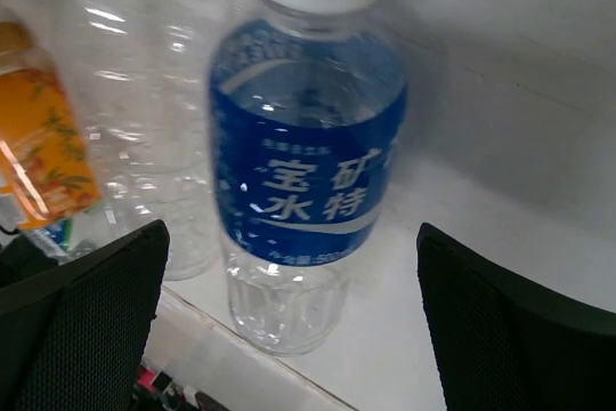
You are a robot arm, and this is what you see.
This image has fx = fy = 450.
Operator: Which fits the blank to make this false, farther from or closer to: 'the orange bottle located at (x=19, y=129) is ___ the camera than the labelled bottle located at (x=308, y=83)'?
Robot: Closer to
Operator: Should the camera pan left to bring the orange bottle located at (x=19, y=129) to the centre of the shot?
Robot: Yes
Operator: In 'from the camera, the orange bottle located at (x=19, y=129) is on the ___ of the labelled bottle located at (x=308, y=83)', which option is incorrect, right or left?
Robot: Right
